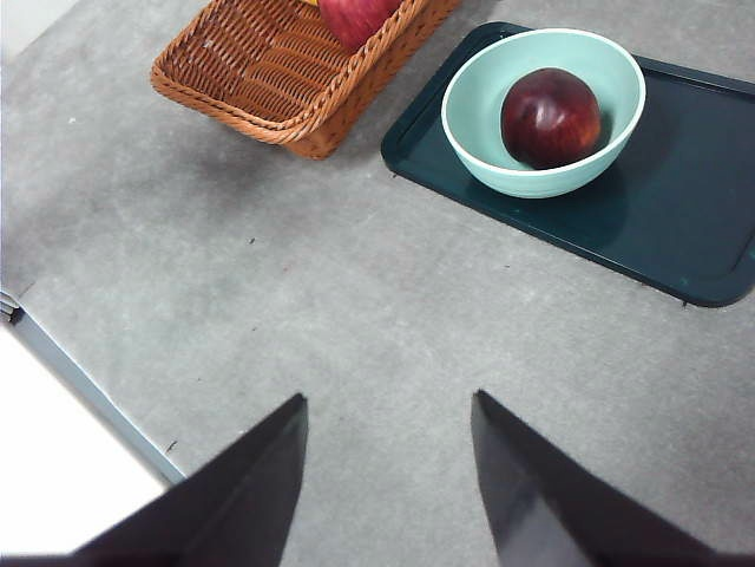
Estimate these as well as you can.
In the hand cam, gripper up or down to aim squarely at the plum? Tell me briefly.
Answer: Up, as the camera sees it.
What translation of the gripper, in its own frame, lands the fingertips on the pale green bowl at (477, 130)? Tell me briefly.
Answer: It's 62 millimeters right, 37 millimeters up and 275 millimeters forward.
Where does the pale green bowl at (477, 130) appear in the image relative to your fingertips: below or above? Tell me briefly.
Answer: In the image, the pale green bowl at (477, 130) is above the fingertips.
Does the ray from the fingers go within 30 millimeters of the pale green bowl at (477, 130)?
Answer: No
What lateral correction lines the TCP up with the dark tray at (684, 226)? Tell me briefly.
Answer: It's 179 millimeters right.
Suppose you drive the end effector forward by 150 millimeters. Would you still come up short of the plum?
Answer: Yes
